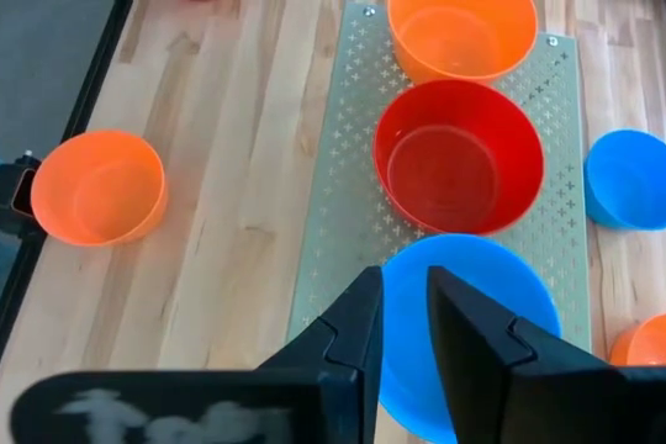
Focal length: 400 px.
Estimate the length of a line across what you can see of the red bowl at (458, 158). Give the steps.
Real size ≈ 11.9 cm
Opposite edges: (374, 157), (543, 157)
Size in pixels = 543 − 374 = 169 px
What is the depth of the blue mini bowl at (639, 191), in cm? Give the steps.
Real size ≈ 11.2 cm
Opposite edges: (638, 131), (638, 228)
Size in pixels = 228 − 131 = 97 px
Depth = focal length × real size / size in pixels = 400 × 11.2 / 97 = 46.2 cm
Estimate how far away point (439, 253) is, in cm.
25.0
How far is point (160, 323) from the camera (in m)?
0.393
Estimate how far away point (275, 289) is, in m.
0.413
